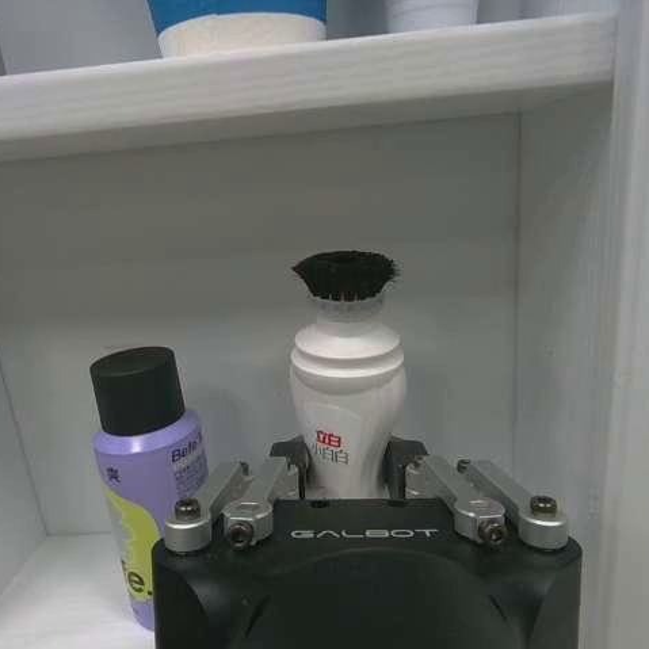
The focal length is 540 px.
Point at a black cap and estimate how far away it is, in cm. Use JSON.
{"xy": [137, 390], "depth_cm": 20.4}
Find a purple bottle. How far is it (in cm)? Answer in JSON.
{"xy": [149, 453], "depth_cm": 20.3}
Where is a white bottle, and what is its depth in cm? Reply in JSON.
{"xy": [348, 384], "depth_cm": 17.9}
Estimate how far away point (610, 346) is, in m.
0.16
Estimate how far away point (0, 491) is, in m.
0.26
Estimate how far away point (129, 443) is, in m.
0.20
